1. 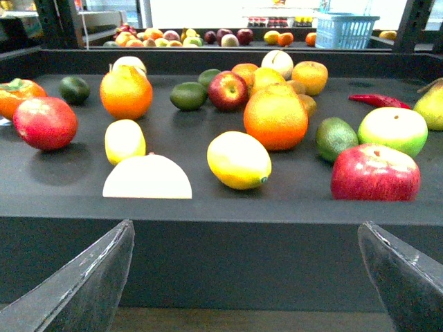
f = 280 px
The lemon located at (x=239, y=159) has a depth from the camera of 30.8 centimetres.
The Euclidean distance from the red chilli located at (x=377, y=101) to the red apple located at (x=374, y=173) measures 42.4 centimetres.
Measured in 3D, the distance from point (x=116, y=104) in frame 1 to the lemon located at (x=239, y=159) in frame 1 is 31.0 centimetres.
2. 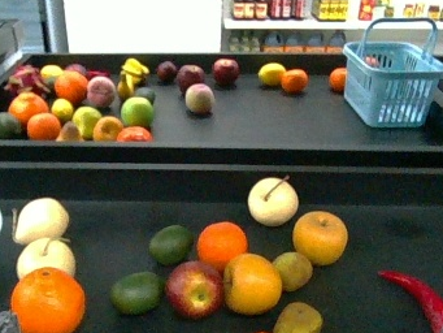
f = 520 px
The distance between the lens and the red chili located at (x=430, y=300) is 71.7 centimetres.
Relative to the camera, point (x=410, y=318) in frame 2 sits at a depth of 71.5 centimetres.
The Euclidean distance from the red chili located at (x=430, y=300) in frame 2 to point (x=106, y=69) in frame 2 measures 127.1 centimetres.
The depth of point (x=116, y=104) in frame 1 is 50.5 centimetres.
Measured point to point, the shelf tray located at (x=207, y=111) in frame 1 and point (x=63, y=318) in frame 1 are 54.2 centimetres apart.
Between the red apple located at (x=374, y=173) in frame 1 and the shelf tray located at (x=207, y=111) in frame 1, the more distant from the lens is the shelf tray.
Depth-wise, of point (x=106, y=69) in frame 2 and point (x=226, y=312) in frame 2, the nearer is point (x=226, y=312) in frame 2.
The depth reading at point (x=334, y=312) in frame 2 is 72.2 centimetres.
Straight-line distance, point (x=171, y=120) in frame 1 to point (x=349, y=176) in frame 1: 37.5 centimetres.
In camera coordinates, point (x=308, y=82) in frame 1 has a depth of 64.5 centimetres.
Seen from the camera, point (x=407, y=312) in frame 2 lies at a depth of 72.4 centimetres.
